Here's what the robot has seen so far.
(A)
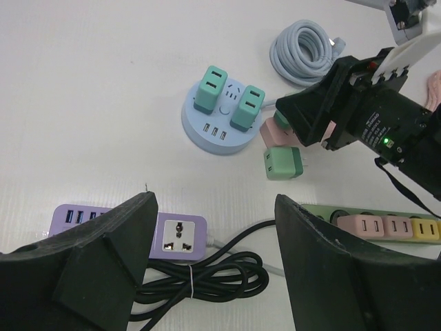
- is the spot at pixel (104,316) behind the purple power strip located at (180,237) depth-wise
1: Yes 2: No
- 2
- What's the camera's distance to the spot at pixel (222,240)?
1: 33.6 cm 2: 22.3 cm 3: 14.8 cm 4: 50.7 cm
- 1
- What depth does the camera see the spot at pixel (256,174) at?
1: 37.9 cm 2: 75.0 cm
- 1
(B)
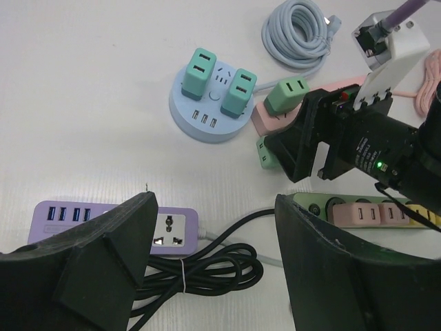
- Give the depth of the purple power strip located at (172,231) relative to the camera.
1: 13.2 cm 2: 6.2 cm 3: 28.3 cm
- 3
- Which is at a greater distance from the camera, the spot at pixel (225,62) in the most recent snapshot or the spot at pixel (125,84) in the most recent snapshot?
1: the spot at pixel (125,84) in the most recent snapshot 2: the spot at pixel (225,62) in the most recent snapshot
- 2
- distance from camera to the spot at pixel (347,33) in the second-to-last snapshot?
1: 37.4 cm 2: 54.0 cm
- 2
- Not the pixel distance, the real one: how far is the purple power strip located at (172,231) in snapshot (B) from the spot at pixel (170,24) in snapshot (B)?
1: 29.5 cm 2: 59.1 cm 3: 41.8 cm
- 1
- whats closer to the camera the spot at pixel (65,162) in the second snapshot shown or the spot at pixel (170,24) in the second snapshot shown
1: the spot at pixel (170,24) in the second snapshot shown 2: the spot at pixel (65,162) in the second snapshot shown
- 2
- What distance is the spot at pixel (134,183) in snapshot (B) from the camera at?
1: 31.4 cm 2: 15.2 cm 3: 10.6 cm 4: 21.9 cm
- 1
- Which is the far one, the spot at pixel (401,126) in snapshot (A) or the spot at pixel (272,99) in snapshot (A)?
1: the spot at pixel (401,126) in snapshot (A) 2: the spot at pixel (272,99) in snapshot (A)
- 2
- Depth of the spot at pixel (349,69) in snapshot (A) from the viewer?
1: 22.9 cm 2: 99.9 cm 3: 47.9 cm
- 1
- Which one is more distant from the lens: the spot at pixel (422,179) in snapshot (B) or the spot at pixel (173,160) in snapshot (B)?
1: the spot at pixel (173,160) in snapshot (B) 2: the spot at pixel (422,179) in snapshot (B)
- 1
